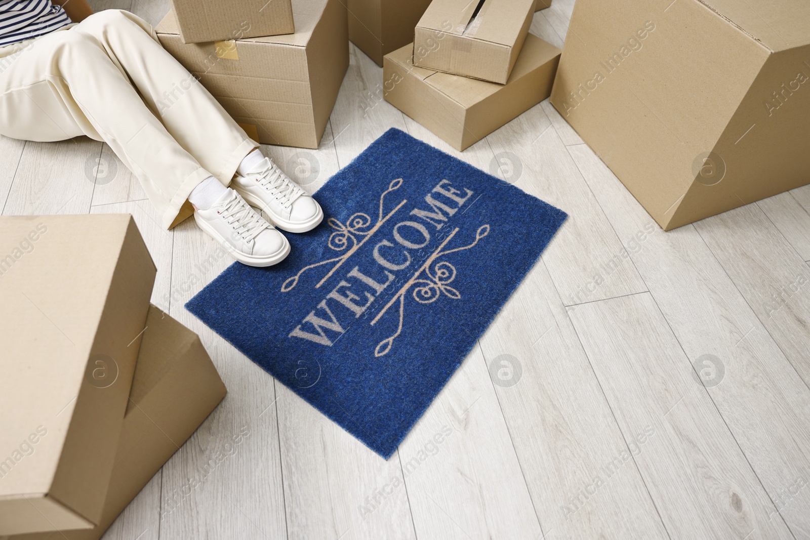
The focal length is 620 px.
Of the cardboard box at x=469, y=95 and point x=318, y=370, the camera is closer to point x=318, y=370.
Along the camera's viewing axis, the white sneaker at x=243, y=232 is 126 cm out.
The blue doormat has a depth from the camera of 126 cm.
